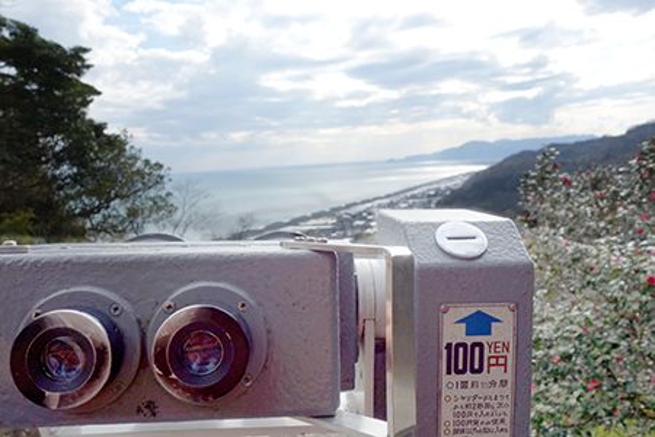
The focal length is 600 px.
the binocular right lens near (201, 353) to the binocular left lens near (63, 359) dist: 6.7 centimetres
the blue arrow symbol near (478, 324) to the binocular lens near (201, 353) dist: 15.0 centimetres
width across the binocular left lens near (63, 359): 5.0 centimetres
